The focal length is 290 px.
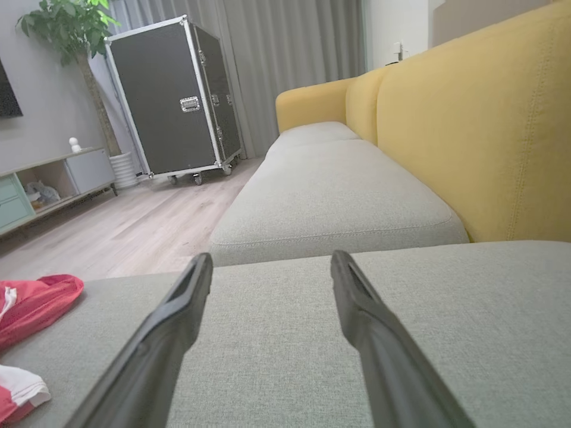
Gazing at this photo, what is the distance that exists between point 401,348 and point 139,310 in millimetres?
367

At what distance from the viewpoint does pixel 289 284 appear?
1.203ft

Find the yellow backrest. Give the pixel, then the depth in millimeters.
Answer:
[529, 131], 476 millimeters

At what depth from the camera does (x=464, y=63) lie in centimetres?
64.8

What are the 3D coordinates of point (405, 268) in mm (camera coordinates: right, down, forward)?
(152, 69, 376)

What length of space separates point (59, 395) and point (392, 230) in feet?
1.822

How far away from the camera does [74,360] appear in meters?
0.280

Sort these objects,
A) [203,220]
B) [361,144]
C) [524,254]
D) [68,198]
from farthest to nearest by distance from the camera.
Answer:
[68,198] → [203,220] → [361,144] → [524,254]

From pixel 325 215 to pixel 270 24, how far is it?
10.797ft

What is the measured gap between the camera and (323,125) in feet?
7.922

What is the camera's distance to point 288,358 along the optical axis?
250 millimetres

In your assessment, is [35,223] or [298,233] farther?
[35,223]

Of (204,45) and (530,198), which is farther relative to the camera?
(204,45)

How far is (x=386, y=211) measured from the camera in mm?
618

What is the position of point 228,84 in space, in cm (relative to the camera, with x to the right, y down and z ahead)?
(-61.2, -138.7, 321.9)

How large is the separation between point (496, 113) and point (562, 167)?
133 millimetres

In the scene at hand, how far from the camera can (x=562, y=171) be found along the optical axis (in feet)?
1.552

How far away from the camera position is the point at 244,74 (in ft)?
11.206
